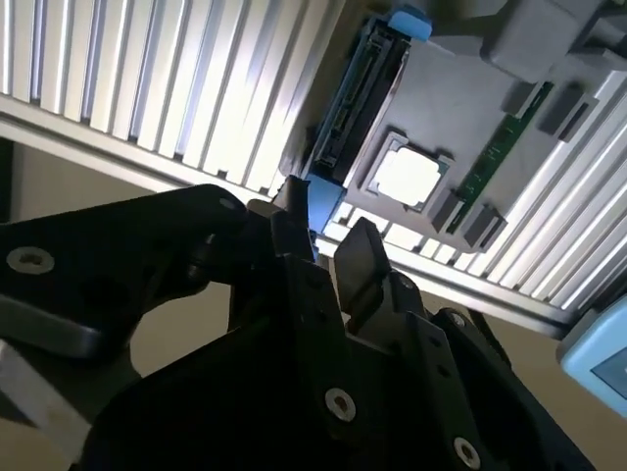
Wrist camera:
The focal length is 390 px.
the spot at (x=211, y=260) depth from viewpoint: 98 millimeters
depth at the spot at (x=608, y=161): 335 millimeters
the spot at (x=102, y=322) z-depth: 61 millimeters
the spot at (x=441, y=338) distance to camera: 92 millimeters
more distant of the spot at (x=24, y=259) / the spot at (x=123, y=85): the spot at (x=123, y=85)
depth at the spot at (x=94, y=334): 60 millimeters
